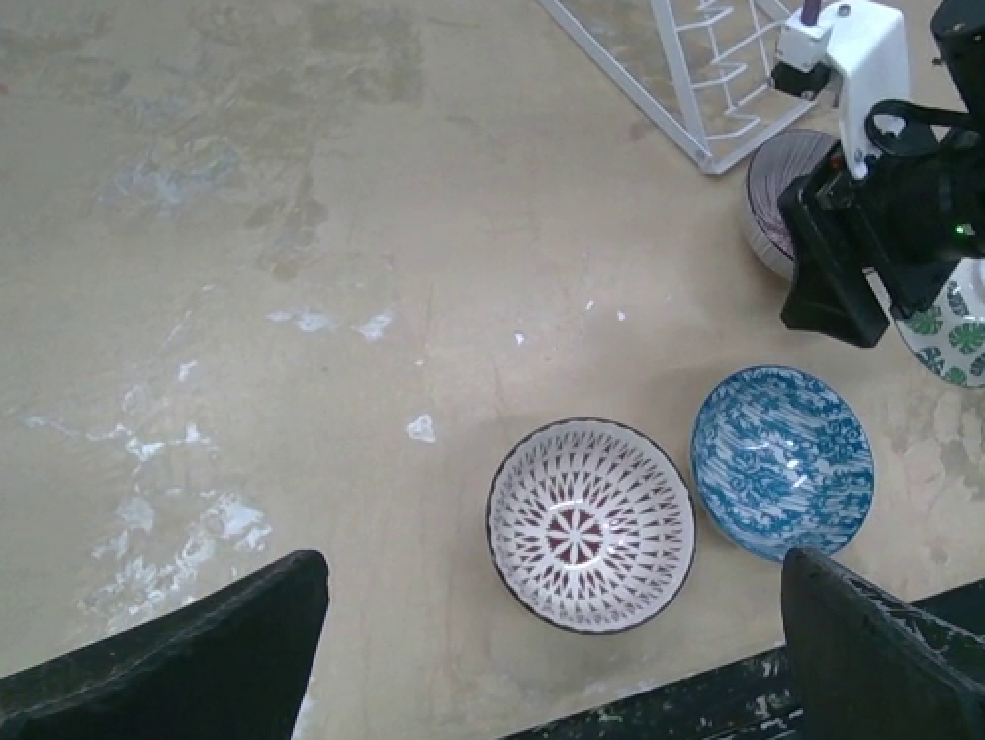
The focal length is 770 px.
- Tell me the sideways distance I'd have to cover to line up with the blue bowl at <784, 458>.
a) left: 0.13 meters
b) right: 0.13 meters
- b
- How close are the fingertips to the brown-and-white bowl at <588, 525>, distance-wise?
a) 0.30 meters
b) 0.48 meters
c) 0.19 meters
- a
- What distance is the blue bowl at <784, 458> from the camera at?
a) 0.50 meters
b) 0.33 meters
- a
